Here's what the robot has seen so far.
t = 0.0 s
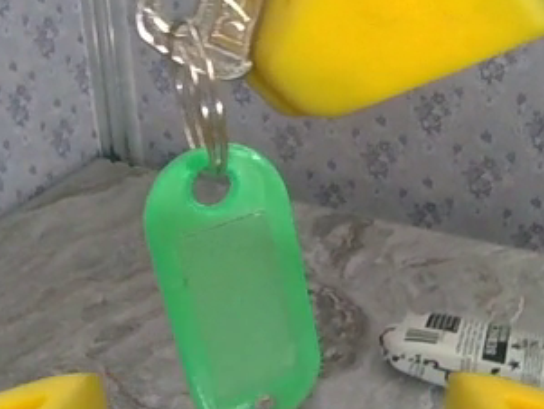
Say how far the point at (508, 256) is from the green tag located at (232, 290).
About 63.2 centimetres, straight-line.
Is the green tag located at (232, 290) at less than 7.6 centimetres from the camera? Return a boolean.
false
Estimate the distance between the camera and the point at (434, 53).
Roughly 9.6 centimetres from the viewpoint.
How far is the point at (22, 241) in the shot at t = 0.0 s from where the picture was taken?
Looks like 73.1 centimetres.
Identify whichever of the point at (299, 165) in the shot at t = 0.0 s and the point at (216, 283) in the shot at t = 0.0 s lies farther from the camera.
The point at (299, 165) in the shot at t = 0.0 s sits farther back.
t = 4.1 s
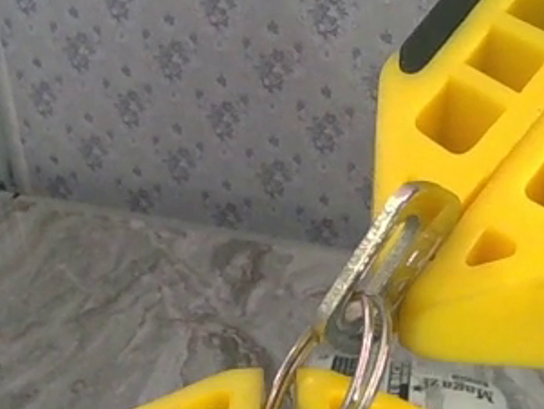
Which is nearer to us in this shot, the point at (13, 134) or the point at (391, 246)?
I'd say the point at (391, 246).
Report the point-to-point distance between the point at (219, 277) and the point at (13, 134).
It's about 36.2 centimetres.
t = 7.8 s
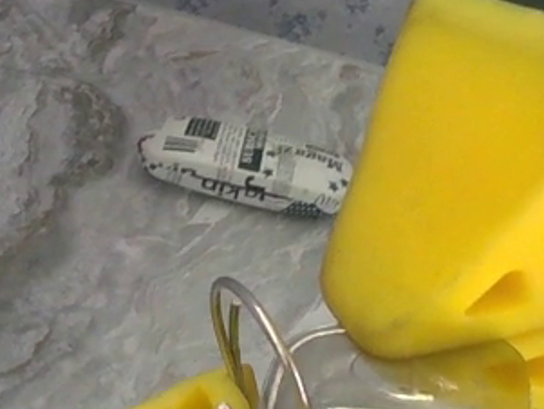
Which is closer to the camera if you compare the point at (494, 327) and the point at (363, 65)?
It's the point at (494, 327).
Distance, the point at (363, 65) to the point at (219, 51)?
Around 14.0 centimetres, point to point.
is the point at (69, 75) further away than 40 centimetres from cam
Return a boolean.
true
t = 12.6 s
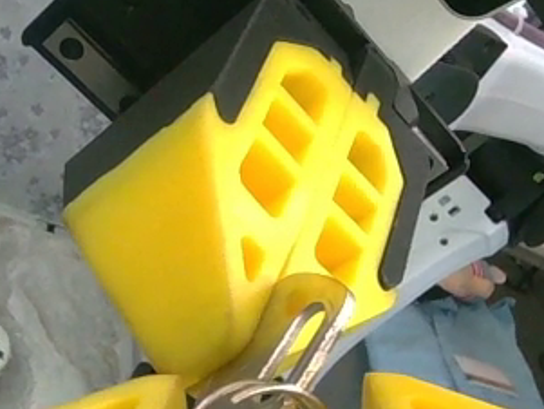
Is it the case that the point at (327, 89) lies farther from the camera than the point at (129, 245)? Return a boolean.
true
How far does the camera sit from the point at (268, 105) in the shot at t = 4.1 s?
76.0 centimetres, roughly.
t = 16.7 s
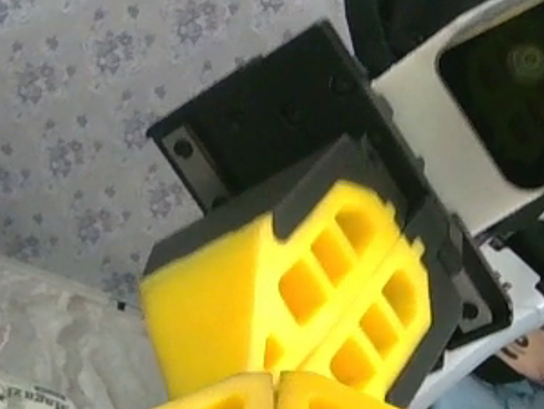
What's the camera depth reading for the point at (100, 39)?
It's roughly 68.2 centimetres from the lens.
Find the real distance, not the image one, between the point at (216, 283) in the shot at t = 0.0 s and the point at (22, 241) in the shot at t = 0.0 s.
Looks like 68.0 centimetres.
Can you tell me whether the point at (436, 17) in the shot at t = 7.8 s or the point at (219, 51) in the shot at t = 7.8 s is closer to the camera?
The point at (436, 17) in the shot at t = 7.8 s is closer.
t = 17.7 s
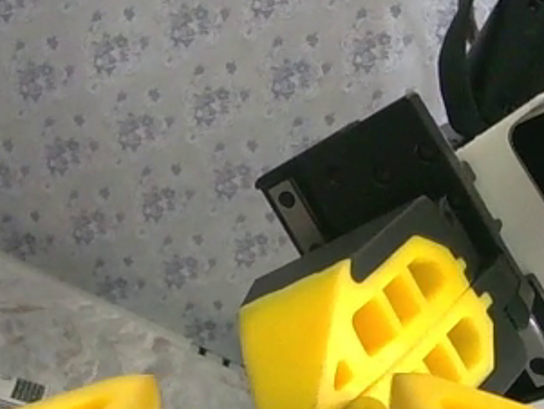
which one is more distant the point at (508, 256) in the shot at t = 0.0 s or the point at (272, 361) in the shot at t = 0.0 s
The more distant is the point at (508, 256) in the shot at t = 0.0 s.
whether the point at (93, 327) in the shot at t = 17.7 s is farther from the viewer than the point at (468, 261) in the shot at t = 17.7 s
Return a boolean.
true
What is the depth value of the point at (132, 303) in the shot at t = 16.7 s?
83.7 centimetres or so.
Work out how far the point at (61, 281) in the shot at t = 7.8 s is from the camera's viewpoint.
It's 46.4 centimetres away.
